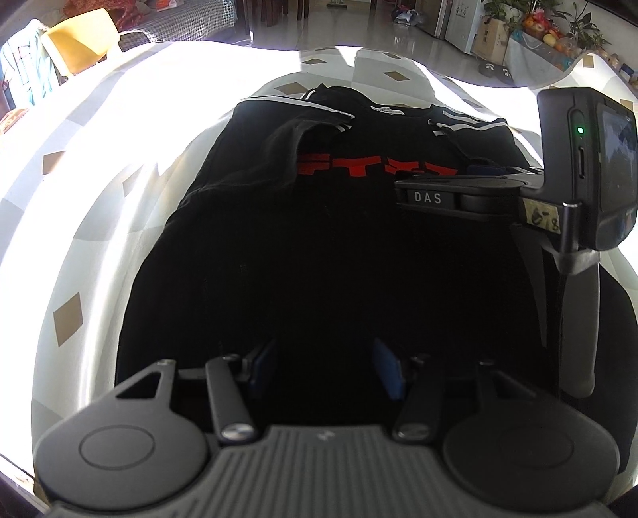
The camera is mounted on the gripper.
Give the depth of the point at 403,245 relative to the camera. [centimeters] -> 21.3
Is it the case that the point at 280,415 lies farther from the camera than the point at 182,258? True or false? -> false
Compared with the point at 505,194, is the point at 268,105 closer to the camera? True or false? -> false
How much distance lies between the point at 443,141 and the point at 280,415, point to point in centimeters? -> 30.8
